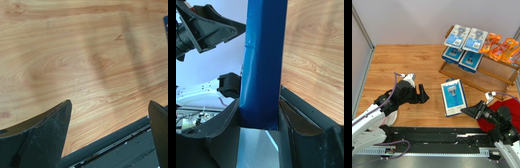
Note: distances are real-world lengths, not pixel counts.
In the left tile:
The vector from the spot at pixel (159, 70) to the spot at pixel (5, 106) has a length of 348 mm.
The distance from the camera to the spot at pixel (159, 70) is 374 mm.
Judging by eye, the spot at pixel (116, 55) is 330 mm from the camera.
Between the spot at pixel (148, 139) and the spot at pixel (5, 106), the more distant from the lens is the spot at pixel (148, 139).
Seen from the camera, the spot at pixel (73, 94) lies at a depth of 305 mm.
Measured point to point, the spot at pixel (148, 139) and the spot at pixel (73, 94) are 234 mm apart.
